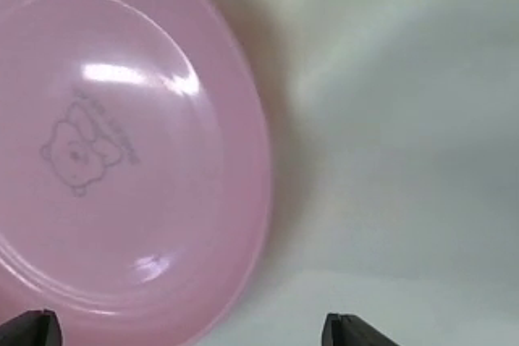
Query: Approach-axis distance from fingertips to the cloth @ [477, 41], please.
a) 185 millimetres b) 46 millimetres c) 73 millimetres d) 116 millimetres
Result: d) 116 millimetres
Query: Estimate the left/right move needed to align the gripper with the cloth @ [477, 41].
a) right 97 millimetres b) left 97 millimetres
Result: a) right 97 millimetres
